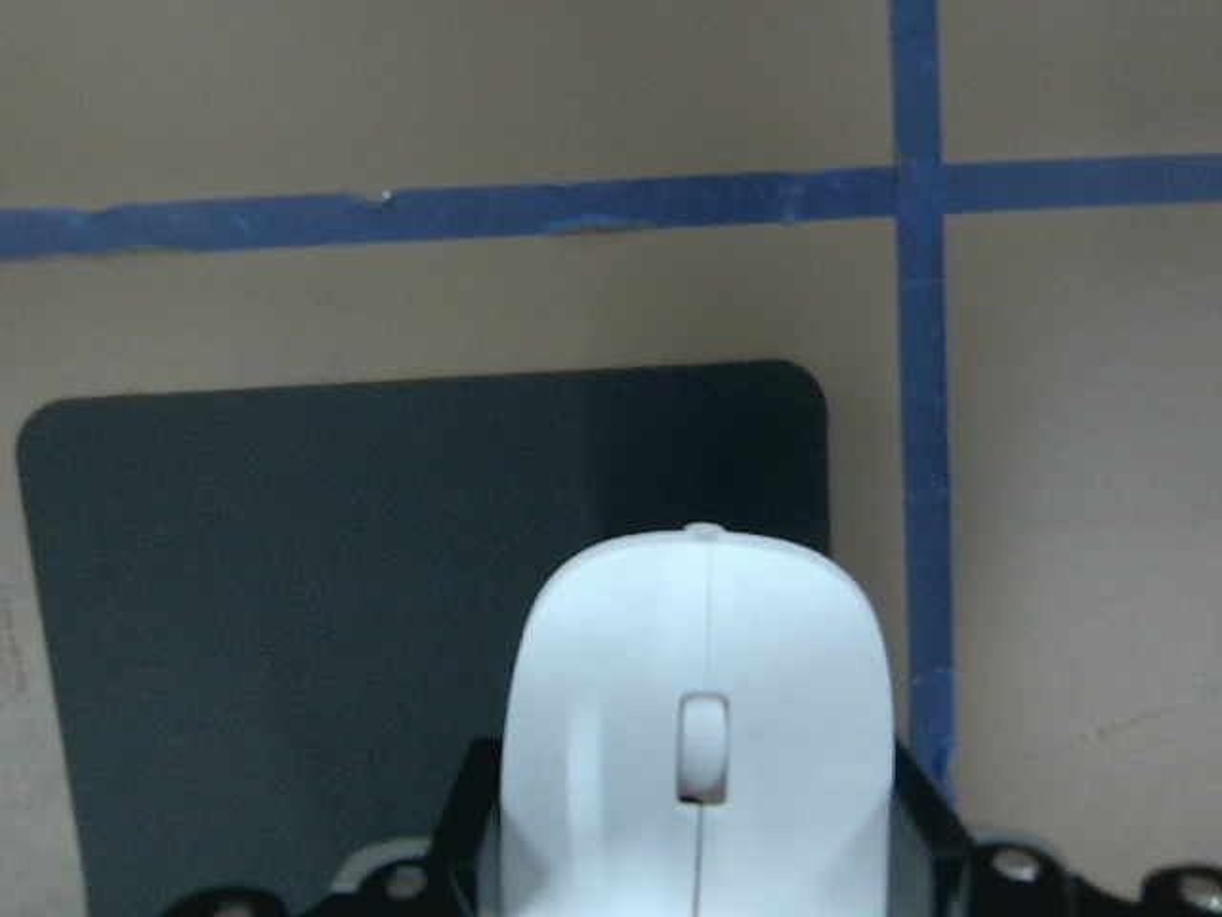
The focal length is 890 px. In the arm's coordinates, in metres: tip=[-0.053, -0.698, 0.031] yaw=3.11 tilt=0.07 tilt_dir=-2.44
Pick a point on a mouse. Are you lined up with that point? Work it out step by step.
Mouse: pixel (697, 753)
Where the gripper would land: (680, 778)
Error right in the picture ≈ 0.001 m
Error up in the picture ≈ 0.014 m
Picture right, in the arm's axes = (cos(yaw), sin(yaw)) = (cos(3.11), sin(3.11)) = (-1.000, 0.032)
Picture up, in the arm's axes = (-sin(yaw), cos(yaw)) = (-0.032, -1.000)
Move = error right · picture right + error up · picture up = 0.001 · (-1.000, 0.032) + 0.014 · (-0.032, -1.000) = (-0.001, -0.014) m
New position = tip + move = (-0.053, -0.698) + (-0.001, -0.014) = (-0.054, -0.712) m
Distance to move = √((-0.001)² + (-0.014)²) = 0.014 m
Lined up (within 0.02 m)? 0.014 < 0.02, so yes
